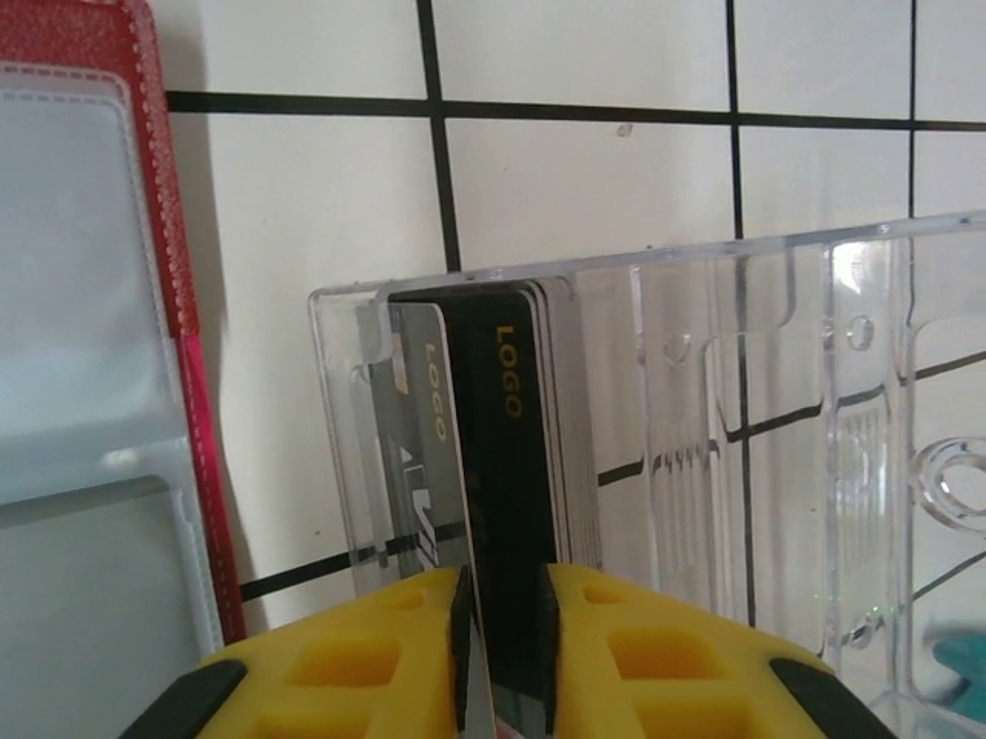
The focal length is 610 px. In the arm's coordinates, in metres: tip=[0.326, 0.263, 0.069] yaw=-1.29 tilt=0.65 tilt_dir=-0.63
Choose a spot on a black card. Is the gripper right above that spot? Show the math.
Black card: pixel (515, 464)
Where the gripper would land: (390, 518)
Offset right in the picture ≈ 0.004 m
Offset up in the picture ≈ 0.020 m
Picture right, in the arm's axes = (cos(yaw), sin(yaw)) = (cos(-1.29), sin(-1.29)) = (0.277, -0.961)
Picture up, in the arm's axes = (-sin(yaw), cos(yaw)) = (0.961, 0.277)
Move = offset right · picture right + offset up · picture up = 0.004 · (0.277, -0.961) + 0.020 · (0.961, 0.277) = (0.020, 0.002) m
New position = tip + move = (0.326, 0.263) + (0.020, 0.002) = (0.346, 0.265) m
Length of the move = √(0.020² + 0.002²) = 0.02010 m
Lined up (within 0.02 m)? 0.02010 ≥ 0.02, so no
